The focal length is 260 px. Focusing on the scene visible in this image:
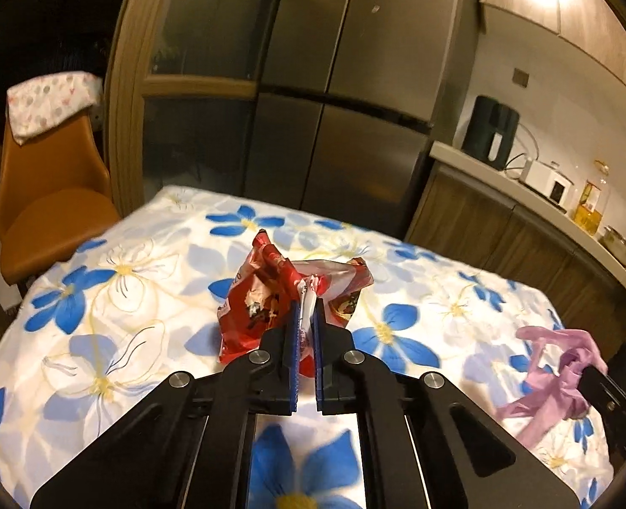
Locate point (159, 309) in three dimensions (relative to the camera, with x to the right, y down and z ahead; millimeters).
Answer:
(-118, 44, 171)

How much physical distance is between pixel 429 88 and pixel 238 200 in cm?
61.4

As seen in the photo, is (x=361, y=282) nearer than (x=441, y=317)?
Yes

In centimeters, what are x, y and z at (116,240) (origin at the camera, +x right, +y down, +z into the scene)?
(-22.9, -1.3, 23.5)

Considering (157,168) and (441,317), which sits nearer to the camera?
(441,317)

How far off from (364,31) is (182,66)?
0.654m

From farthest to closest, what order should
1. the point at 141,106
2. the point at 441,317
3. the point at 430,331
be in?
the point at 141,106 → the point at 441,317 → the point at 430,331

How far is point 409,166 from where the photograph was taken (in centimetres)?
69.5

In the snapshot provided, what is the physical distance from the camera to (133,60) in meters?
0.481

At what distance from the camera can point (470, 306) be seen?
0.901ft

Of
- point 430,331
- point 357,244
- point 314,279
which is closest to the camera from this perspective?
point 314,279

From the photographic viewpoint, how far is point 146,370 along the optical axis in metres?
0.128

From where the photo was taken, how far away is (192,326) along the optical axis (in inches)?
6.71

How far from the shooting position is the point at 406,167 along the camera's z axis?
702 mm

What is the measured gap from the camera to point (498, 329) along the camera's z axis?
25.0 centimetres

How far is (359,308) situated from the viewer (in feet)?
0.778

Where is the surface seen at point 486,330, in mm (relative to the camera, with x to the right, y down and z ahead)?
(204, 92, 244)

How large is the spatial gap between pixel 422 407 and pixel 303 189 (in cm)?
93.9

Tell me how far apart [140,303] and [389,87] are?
2.586 ft

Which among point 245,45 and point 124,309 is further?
point 245,45

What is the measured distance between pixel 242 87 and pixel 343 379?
1144mm

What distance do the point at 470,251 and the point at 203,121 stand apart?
44.65 inches

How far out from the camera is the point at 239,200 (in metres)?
0.376
